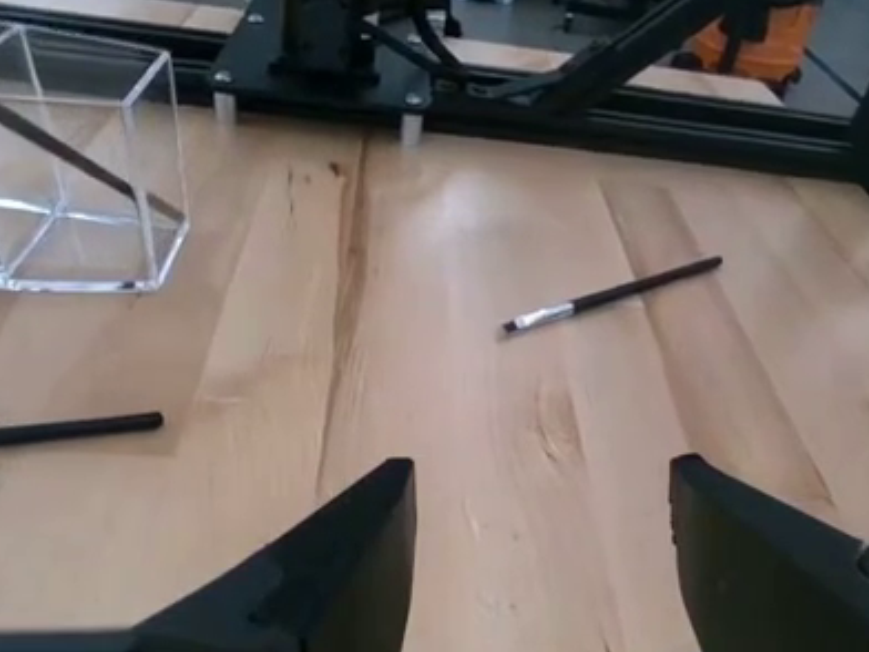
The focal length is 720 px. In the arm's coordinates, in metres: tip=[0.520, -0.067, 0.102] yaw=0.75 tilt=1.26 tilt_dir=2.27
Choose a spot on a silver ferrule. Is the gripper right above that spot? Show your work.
Silver ferrule: at (555, 311)
Going straight down, the gripper lands: below the picture
Error right in the picture ~ 0.037 m
Error up in the picture ~ 0.192 m
Picture right, in the arm's axes = (cos(yaw), sin(yaw)) = (cos(0.75), sin(0.75)) = (0.732, 0.682)
Picture up, in the arm's axes = (-sin(yaw), cos(yaw)) = (-0.682, 0.732)
Move = error right * picture right + error up * picture up = 0.037 * (0.732, 0.682) + 0.192 * (-0.682, 0.732) = (-0.104, 0.166) m
Goal = tip + move = (0.520, -0.067) + (-0.104, 0.166) = (0.416, 0.099) m
Length of the move = sqrt((-0.104)**2 + 0.166**2) = 0.196 m
Lined up (within 0.02 m)? 0.196 >= 0.02, so no
